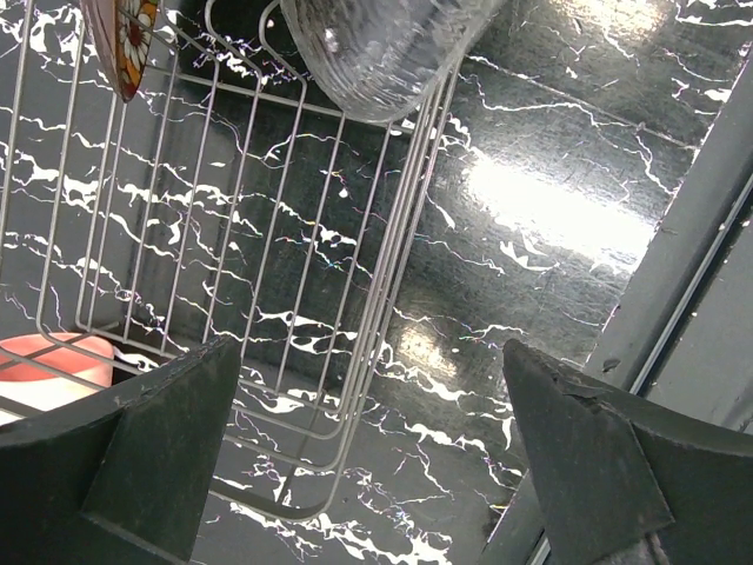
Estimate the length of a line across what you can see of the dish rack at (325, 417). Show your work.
True size ≈ 27.4 cm
Edges: (53, 196), (396, 293)
Apparent size = √((396 - 53)² + (293 - 196)²) = 356 px
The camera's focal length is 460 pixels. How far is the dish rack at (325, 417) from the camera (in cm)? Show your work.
Distance = focal length · true size / apparent size = 460 · 27.4 / 356 = 35.4 cm
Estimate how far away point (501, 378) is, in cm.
31.5
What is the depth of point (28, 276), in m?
0.368
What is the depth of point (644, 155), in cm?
28.4
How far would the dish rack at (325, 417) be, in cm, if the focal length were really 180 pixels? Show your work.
Distance = focal length · true size / apparent size = 180 · 27.4 / 356 = 13.9 cm
